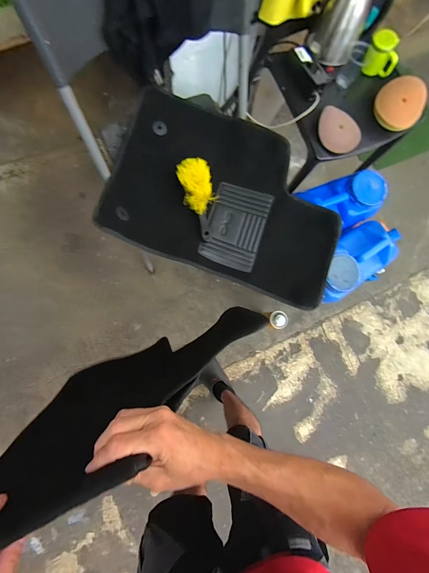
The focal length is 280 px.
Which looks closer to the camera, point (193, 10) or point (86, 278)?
point (193, 10)

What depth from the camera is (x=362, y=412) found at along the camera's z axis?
3.891ft

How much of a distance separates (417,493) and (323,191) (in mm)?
1304

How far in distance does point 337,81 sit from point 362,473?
146.2 cm

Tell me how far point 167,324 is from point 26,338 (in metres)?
0.523

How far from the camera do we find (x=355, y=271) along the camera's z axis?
82.6cm

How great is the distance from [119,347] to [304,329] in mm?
771

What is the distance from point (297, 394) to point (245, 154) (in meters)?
0.945

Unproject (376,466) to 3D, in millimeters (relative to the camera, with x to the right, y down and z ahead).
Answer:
(682, 755, 1162)

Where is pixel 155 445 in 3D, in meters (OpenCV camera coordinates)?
(-0.060, 0.161, 0.284)

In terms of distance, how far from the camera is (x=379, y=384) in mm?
1206

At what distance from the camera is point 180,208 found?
92.4 cm

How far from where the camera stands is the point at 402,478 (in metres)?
1.167

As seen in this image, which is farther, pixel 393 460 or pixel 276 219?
pixel 393 460

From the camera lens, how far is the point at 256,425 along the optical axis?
0.777m

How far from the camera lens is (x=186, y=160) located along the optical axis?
2.516 ft

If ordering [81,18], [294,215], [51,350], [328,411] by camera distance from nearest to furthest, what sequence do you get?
[81,18]
[294,215]
[51,350]
[328,411]

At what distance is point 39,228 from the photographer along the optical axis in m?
1.143

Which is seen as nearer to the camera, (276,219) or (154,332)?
(276,219)

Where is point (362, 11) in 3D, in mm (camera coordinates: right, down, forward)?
(391, -724, 730)

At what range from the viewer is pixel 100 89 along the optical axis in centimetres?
120.1

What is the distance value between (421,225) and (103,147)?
4.430 feet

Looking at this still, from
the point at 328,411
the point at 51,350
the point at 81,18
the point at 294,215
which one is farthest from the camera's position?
the point at 328,411
